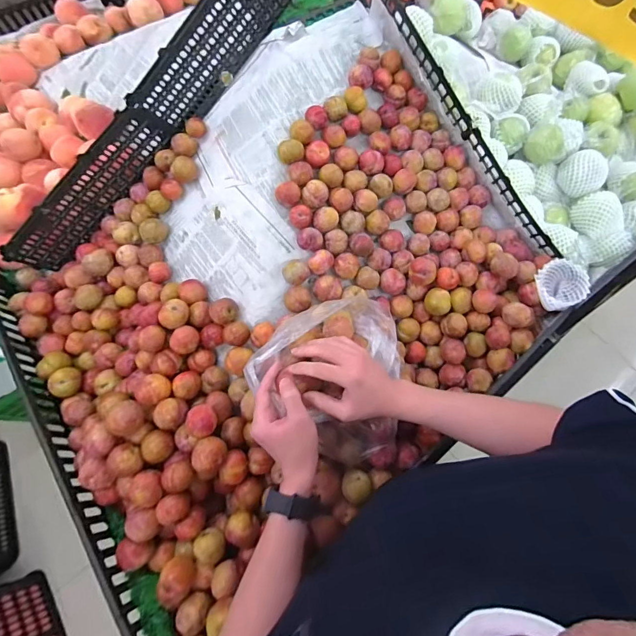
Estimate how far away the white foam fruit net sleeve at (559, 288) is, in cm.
66.3
